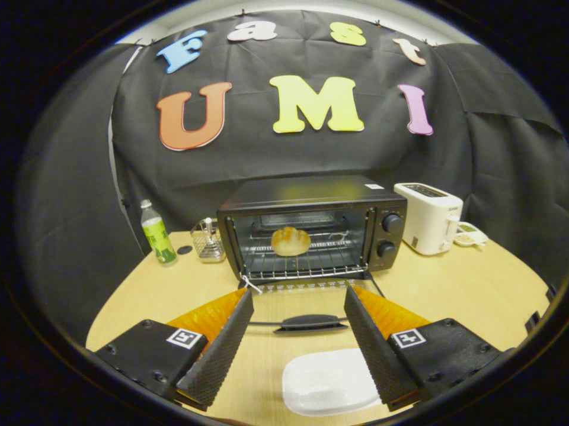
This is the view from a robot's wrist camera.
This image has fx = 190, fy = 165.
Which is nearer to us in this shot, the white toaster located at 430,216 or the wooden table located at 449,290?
The nearer one is the wooden table.

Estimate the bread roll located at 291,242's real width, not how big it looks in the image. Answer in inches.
Somewhere near 2.9in.

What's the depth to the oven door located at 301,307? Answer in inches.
Estimated at 11.6in.

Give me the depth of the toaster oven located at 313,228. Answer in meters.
It's 0.495m away.

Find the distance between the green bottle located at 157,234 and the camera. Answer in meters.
Looks like 0.363m.

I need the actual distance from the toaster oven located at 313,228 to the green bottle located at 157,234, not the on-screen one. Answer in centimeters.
About 40.0cm, straight-line.

